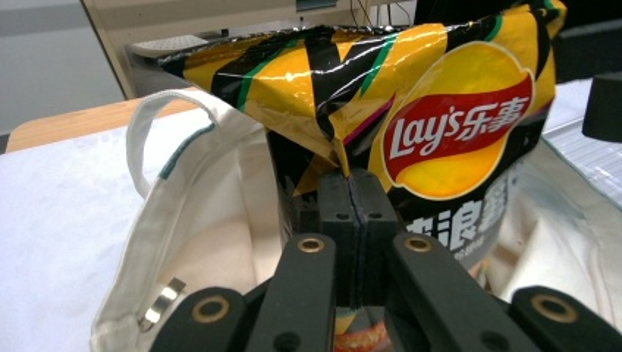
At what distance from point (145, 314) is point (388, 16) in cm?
194.8

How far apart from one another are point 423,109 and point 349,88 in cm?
3.4

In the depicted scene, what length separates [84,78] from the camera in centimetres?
119.4

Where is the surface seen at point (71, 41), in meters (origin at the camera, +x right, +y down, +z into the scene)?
(-0.842, -0.472, 1.107)

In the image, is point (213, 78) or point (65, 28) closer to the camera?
point (213, 78)

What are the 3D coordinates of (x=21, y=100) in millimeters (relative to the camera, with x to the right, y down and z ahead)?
(-1048, -274, 1142)

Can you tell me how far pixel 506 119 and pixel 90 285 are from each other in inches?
11.22

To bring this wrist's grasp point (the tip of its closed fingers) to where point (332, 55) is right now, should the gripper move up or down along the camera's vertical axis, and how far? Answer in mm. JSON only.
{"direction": "up", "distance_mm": 44}

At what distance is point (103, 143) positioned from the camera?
13.85 inches

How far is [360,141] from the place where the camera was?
0.102 meters

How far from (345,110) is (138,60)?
2043mm

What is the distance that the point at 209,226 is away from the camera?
232mm

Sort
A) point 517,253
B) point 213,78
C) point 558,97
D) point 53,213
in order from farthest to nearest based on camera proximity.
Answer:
point 558,97, point 53,213, point 517,253, point 213,78

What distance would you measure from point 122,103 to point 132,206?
22.4 centimetres

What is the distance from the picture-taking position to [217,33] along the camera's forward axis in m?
1.964

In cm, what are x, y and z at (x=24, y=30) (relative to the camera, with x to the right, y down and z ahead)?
(-93.4, -47.6, 103.1)

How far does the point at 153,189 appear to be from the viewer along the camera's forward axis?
15.9cm

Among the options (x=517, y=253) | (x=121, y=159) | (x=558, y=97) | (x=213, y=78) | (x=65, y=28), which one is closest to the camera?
(x=213, y=78)

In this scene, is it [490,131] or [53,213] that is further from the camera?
[53,213]

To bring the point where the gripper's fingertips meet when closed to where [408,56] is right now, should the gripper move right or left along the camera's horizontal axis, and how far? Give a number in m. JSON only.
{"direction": "right", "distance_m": 0.020}

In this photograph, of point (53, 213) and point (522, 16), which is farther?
point (53, 213)

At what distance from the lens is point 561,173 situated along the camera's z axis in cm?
20.7

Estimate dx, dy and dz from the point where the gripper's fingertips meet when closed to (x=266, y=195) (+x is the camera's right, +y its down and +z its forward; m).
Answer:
(-0.046, 0.008, 0.146)

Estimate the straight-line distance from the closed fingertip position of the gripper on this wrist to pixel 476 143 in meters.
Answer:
0.063

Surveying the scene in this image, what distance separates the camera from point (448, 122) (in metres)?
0.116

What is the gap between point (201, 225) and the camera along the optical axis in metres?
0.228

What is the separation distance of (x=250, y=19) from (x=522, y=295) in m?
1.522
